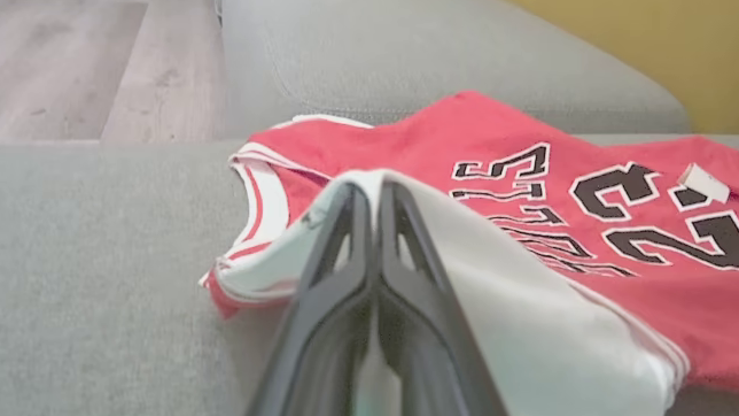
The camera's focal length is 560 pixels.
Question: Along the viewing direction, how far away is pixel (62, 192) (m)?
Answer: 0.323 m

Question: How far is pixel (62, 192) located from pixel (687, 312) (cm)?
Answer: 33.2 cm

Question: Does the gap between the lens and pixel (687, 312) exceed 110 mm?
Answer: Yes

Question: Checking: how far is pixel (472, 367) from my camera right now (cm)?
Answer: 6.9 cm

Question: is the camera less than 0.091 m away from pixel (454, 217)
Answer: No

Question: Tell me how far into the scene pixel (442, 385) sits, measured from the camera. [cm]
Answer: 6.9 cm

